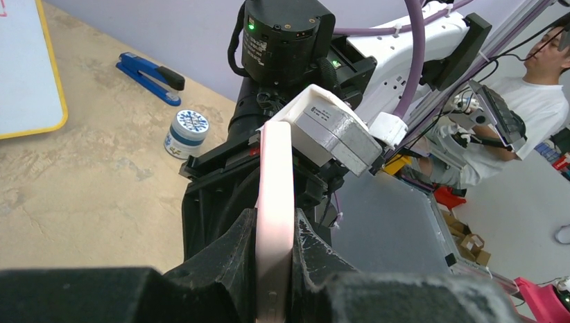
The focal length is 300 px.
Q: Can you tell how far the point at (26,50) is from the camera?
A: The depth of the point at (26,50) is 39.3 centimeters.
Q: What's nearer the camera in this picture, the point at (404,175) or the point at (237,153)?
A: Comparing the point at (404,175) with the point at (237,153), the nearer to the camera is the point at (237,153).
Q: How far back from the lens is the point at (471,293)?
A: The camera is separated from the point at (471,293) by 3.2 centimeters.
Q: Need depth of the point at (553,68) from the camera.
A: In this image, the depth of the point at (553,68) is roughly 121.8 centimeters.
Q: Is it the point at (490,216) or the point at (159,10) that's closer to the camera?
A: The point at (490,216) and the point at (159,10) differ in depth, and the closer of them is the point at (159,10).
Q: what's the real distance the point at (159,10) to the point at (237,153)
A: The 3D distance between the point at (159,10) and the point at (237,153) comes to 63.6 centimeters.
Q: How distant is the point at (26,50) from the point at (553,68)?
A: The point at (26,50) lies at a distance from the point at (553,68) of about 170.0 centimeters.
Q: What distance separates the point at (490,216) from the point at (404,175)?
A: As the crow flies, the point at (490,216) to the point at (404,175) is 225.0 centimeters.
